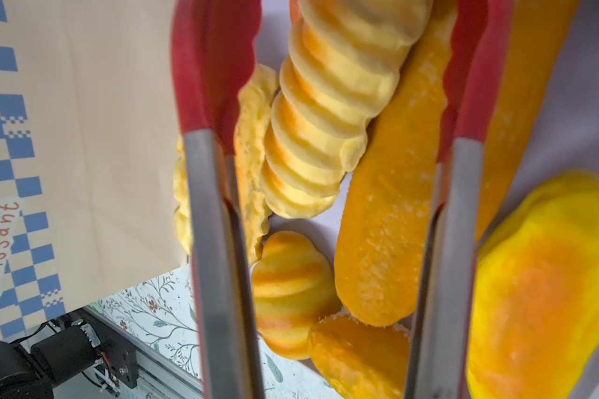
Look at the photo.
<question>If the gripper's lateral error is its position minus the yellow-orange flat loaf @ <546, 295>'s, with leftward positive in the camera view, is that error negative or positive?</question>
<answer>Positive</answer>
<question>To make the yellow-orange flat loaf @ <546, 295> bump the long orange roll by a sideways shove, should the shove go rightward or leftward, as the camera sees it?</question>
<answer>Leftward</answer>
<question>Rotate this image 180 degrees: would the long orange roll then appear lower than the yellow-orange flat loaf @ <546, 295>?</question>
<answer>Yes</answer>
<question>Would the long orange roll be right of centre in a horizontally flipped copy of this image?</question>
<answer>No</answer>
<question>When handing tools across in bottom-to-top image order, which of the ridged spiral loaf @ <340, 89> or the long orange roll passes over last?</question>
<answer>The ridged spiral loaf</answer>
